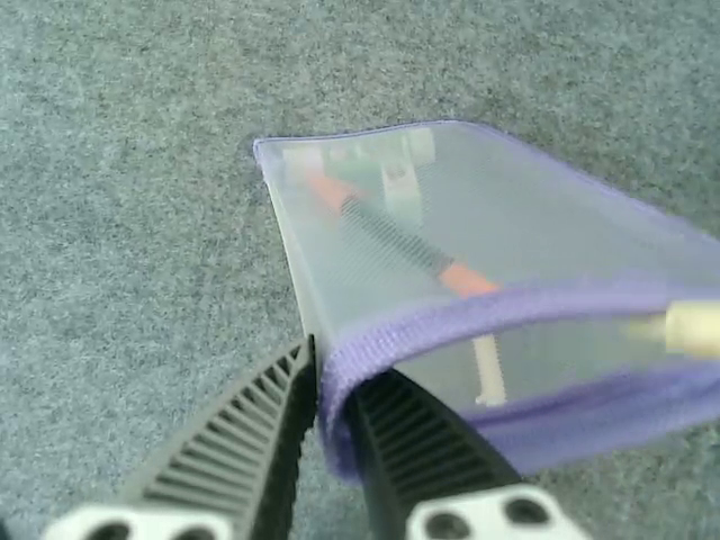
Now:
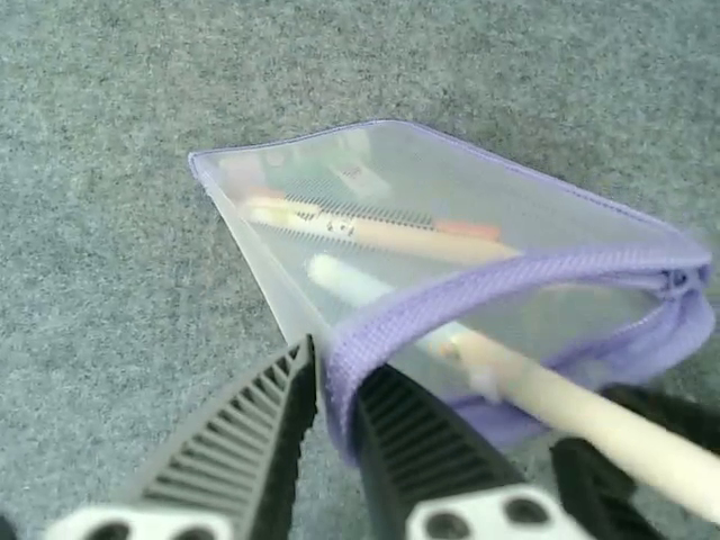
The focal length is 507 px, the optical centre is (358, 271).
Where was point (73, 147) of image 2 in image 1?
[109, 116]
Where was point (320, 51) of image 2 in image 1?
[366, 38]
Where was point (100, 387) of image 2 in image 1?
[118, 360]
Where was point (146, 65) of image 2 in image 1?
[189, 38]
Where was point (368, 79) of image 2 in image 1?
[412, 71]
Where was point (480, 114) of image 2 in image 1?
[524, 116]
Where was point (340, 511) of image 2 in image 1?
[348, 505]
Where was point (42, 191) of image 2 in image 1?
[74, 158]
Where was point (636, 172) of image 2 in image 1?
[676, 190]
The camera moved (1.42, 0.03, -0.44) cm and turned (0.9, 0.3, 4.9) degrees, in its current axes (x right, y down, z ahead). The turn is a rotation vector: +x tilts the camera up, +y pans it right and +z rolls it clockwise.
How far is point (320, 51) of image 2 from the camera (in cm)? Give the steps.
Match in image 1: (366, 38)
Lens distortion: small
Without the rotation = (366, 38) rotated by (-0.9, -0.3, -4.9) degrees = (344, 48)
Disparity in x = 344 - 320 = 24 px
Pixels from centre = 344 - 358 = -14 px
Depth = (focal length × move right - pixels from centre × move ahead) / disparity = (507 × 1.42 - (-14) × (-0.44)) / 24 = (719.94 - 6.16) / 24 = 713.78 / 24 = 29.7 cm
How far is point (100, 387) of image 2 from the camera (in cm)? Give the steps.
Match in image 1: (118, 360)
Lens distortion: small
Without the rotation = (118, 360) rotated by (-0.9, -0.3, -4.9) degrees = (123, 389)
Disparity in x = 123 - 100 = 23 px
Pixels from centre = 123 - 358 = -235 px
Depth = (focal length × move right - pixels from centre × move ahead) / disparity = (507 × 1.42 - (-235) × (-0.44)) / 23 = (719.94 - 103.4) / 23 = 616.54 / 23 = 26.8 cm
